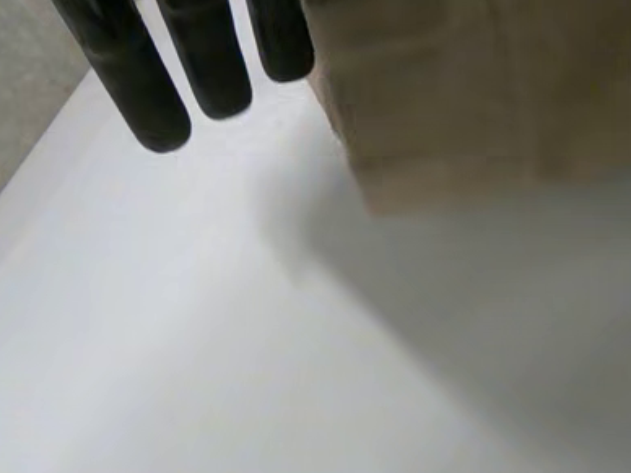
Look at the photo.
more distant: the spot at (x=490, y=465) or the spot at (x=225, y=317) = The spot at (x=225, y=317).
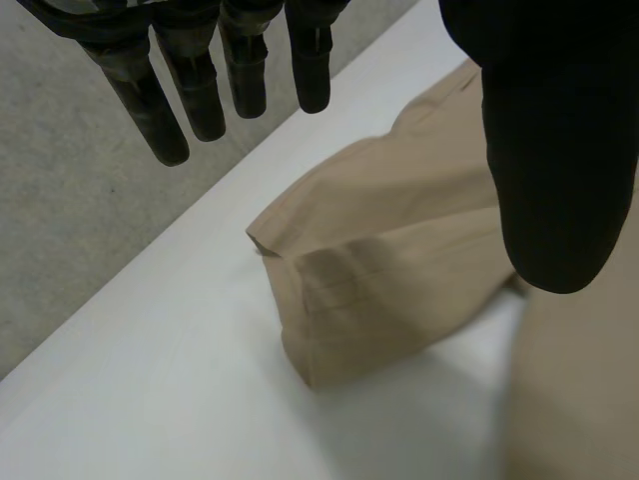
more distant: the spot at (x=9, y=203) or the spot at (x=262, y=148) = The spot at (x=262, y=148).
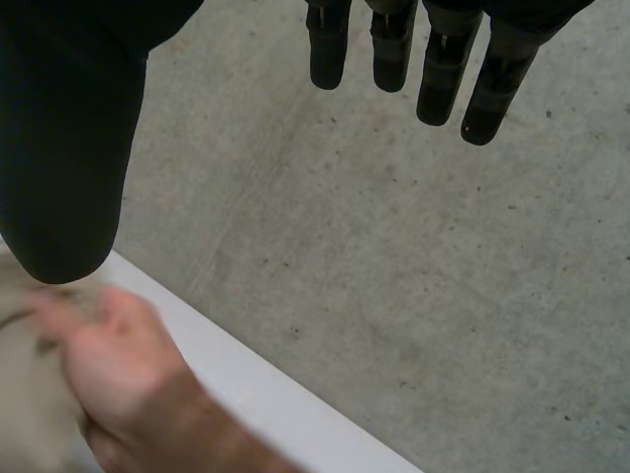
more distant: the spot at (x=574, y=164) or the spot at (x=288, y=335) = The spot at (x=288, y=335).
